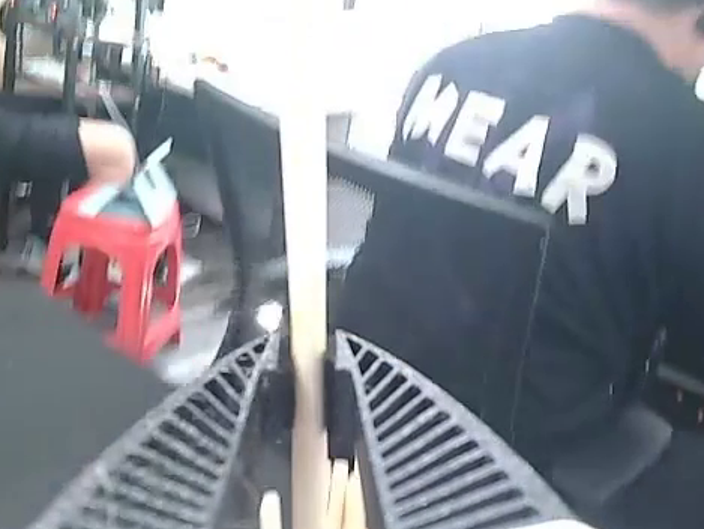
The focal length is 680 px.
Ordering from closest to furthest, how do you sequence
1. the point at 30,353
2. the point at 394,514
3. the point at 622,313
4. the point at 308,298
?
the point at 394,514
the point at 308,298
the point at 30,353
the point at 622,313

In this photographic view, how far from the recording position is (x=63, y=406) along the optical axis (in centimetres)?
47.9

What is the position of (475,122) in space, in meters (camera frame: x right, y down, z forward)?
(0.119, -0.138, 0.654)

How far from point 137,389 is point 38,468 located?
0.09 meters

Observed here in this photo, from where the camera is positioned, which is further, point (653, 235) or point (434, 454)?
point (653, 235)

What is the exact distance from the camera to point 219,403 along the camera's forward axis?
105 mm

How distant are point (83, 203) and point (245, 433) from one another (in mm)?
1193

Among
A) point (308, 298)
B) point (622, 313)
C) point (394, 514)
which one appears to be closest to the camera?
point (394, 514)

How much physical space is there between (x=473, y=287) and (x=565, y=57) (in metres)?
0.24

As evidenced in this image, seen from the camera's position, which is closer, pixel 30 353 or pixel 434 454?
pixel 434 454

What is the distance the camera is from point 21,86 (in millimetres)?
1472

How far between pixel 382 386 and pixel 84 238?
1.17 m

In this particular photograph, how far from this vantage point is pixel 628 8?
637 mm

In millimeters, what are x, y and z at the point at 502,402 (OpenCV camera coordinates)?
(128, 117, 589)

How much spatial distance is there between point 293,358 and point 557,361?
1.820 feet

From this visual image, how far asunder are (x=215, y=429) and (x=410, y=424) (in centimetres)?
2.9

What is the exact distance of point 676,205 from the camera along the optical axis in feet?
1.97

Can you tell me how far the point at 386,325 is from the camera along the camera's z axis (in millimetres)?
633

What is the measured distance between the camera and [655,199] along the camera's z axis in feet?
1.96

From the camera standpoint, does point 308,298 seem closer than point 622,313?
Yes

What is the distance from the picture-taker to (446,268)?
1.883ft

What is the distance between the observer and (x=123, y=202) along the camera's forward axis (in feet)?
4.08

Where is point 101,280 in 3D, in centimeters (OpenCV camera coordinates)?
(-47.6, 2.9, 129.9)
